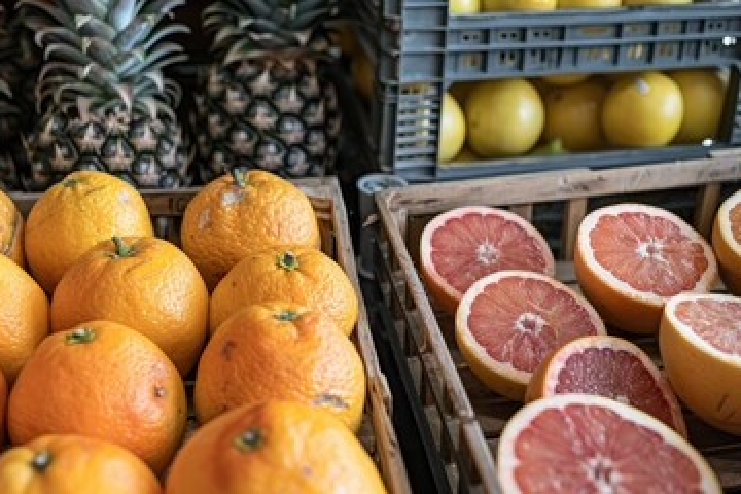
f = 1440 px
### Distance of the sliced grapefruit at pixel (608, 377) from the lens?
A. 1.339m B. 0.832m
B.

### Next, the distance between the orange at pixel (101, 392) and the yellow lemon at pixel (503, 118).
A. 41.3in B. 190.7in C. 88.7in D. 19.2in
D.

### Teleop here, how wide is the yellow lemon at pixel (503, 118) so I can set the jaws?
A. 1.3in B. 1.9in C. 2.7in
C.

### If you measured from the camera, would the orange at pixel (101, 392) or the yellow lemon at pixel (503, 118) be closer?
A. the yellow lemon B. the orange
B.

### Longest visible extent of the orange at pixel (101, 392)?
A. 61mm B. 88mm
B.

